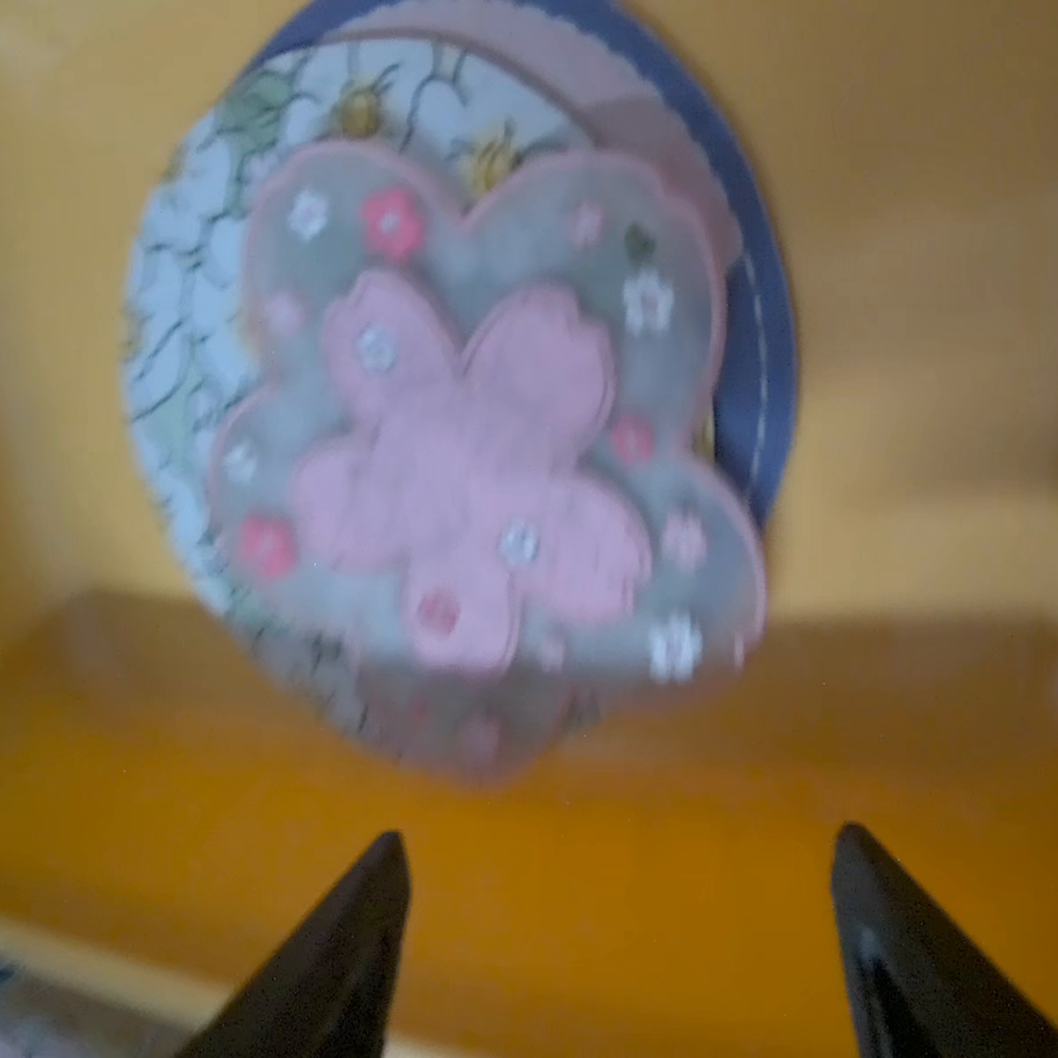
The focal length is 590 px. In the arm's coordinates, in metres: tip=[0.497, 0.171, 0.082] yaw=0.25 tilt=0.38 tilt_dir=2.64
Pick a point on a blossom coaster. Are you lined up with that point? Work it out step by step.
Blossom coaster: pixel (483, 458)
Spot straight below the gripper: (673, 678)
Gap right in the picture ≈ -0.050 m
Gap up in the picture ≈ 0.053 m
Picture right, in the arm's axes = (cos(yaw), sin(yaw)) = (cos(0.25), sin(0.25)) = (0.969, 0.247)
Picture up, in the arm's axes = (-sin(yaw), cos(yaw)) = (-0.247, 0.969)
Move = gap right × picture right + gap up × picture up = -0.050 × (0.969, 0.247) + 0.053 × (-0.247, 0.969) = (-0.062, 0.039) m
Target = tip + move = (0.497, 0.171) + (-0.062, 0.039) = (0.435, 0.210) m
Distance to move = √((-0.062)² + 0.039²) = 0.073 m
Lined up (within 0.02 m)? 0.073 ≥ 0.02, so no
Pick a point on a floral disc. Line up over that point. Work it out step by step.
Floral disc: pixel (181, 319)
Spot straight below the gripper: (673, 678)
Gap right in the picture ≈ -0.146 m
Gap up in the picture ≈ 0.088 m
Picture right, in the arm's axes = (cos(yaw), sin(yaw)) = (cos(0.25), sin(0.25)) = (0.969, 0.247)
Picture up, in the arm's axes = (-sin(yaw), cos(yaw)) = (-0.247, 0.969)
Move = gap right × picture right + gap up × picture up = -0.146 × (0.969, 0.247) + 0.088 × (-0.247, 0.969) = (-0.163, 0.049) m
Target = tip + move = (0.497, 0.171) + (-0.163, 0.049) = (0.334, 0.220) m
Distance to move = √((-0.163)² + 0.049²) = 0.170 m
Already lined up (within 0.02 m)? 0.170 ≥ 0.02, so no
